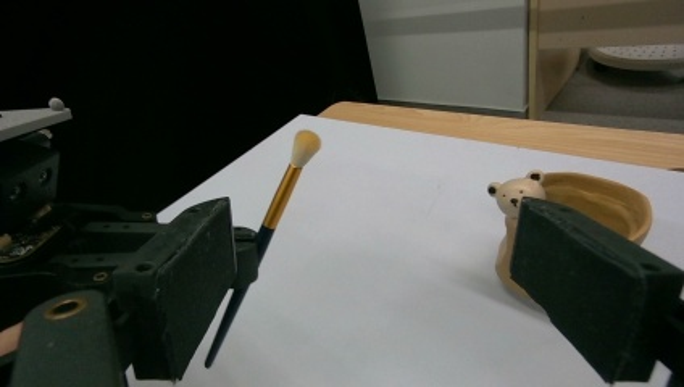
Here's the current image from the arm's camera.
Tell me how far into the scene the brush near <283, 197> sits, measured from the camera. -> 6.8 inches
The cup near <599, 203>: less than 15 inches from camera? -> Yes
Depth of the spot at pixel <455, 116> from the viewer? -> 21.3 inches
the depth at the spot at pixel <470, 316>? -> 10.4 inches
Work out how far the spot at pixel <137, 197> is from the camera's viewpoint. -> 42.6 inches
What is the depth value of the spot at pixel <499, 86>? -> 57.2 inches
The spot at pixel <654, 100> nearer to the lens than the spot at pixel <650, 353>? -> No
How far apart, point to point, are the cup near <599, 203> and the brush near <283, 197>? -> 8.4 inches
